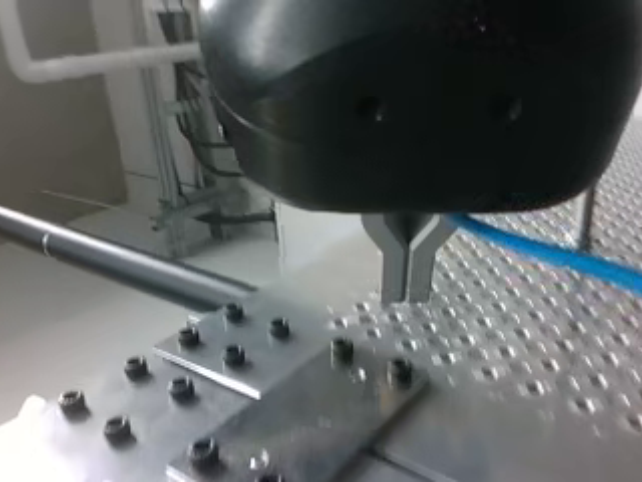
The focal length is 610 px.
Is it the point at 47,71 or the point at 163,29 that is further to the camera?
the point at 163,29

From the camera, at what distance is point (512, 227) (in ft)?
1.386

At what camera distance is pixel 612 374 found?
0.253 m

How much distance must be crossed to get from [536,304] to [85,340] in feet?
5.402

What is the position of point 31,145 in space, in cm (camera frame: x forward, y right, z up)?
(244.4, -111.1, 36.5)

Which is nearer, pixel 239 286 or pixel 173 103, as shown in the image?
pixel 239 286

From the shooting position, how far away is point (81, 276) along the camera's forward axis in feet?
7.072

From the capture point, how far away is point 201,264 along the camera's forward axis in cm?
209.6

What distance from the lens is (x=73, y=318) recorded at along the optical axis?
187.6cm

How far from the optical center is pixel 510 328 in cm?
29.4

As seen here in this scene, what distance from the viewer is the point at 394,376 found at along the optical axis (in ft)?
0.811

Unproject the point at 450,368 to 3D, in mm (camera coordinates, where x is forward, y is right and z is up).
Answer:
(263, 57, -56)

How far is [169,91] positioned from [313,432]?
6.711 ft

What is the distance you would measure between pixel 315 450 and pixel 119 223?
245.9 centimetres

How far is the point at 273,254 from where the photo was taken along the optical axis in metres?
2.137

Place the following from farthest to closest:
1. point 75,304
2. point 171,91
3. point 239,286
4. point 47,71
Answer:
point 171,91, point 75,304, point 47,71, point 239,286

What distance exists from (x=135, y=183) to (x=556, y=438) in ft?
8.869

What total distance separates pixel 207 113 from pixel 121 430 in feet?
6.642

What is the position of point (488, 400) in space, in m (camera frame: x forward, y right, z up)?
(0.241, 0.067, -0.064)

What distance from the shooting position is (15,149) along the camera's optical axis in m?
2.393

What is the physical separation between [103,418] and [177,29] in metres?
1.951

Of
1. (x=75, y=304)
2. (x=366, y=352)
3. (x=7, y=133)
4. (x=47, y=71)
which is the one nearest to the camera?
(x=366, y=352)

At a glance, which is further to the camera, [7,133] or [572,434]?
[7,133]
